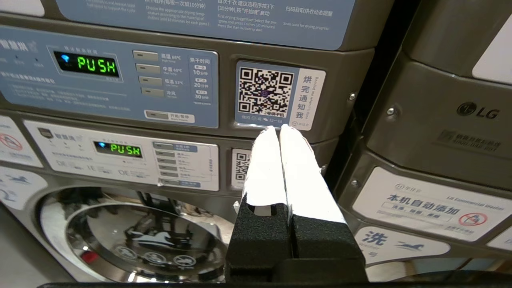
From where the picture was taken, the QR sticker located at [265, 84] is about 0.301 m away.
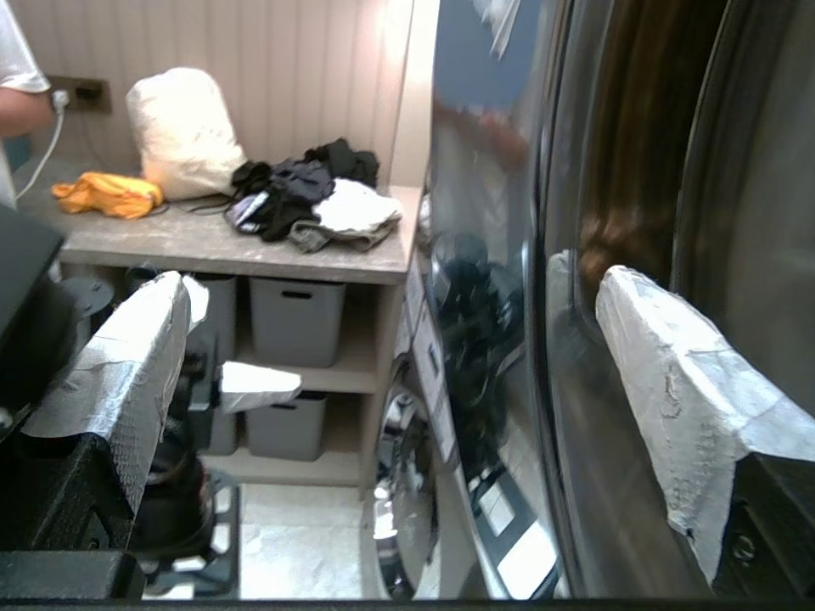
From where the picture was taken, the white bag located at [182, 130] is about 1.352 m away.
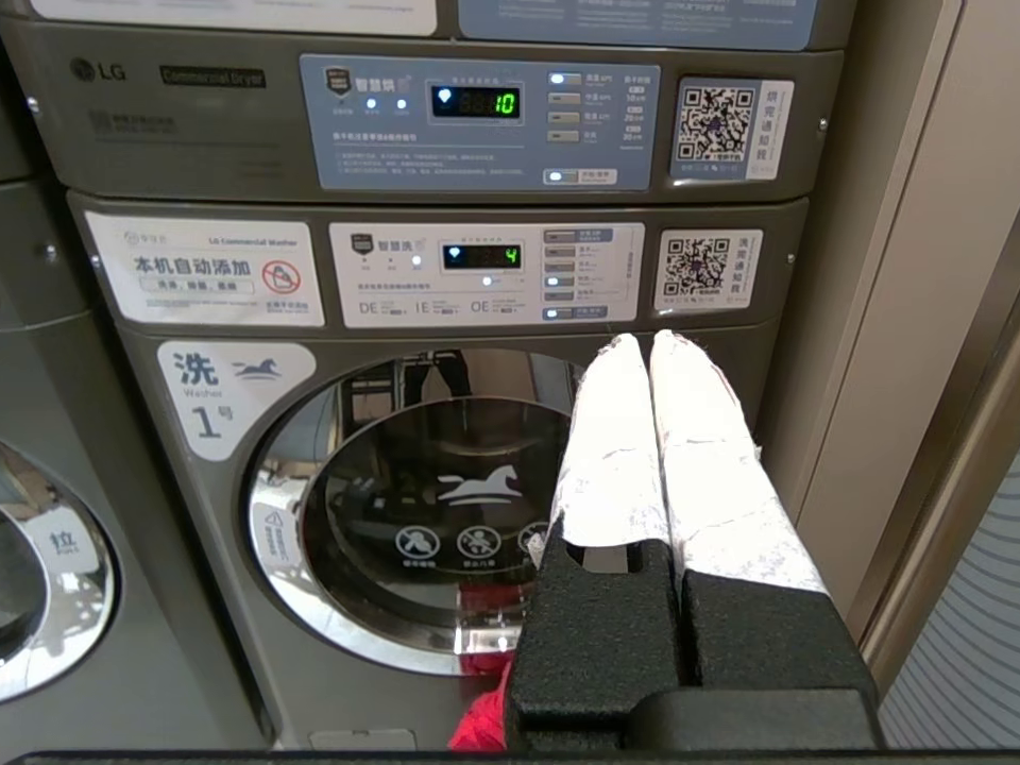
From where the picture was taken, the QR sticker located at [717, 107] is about 0.584 m away.
